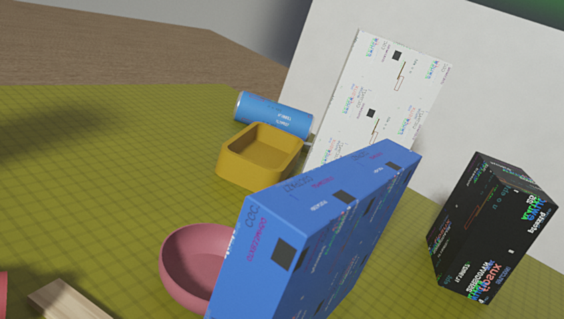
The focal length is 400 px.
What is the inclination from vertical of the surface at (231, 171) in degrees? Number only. 0
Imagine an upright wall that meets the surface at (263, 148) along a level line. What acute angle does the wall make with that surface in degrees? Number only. 90
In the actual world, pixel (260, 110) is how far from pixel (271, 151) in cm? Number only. 9.1
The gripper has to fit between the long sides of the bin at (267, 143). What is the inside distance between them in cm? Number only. 7.0
